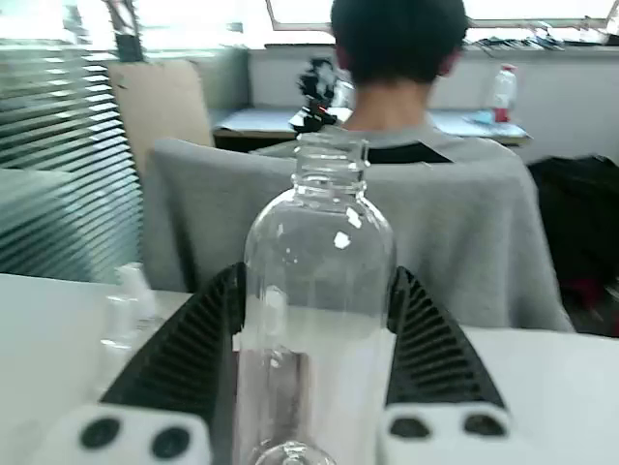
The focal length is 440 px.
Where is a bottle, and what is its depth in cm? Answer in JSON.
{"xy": [321, 265], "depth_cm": 12.6}
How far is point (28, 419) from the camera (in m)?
0.429
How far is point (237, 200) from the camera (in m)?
0.520
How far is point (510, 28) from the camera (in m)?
1.960
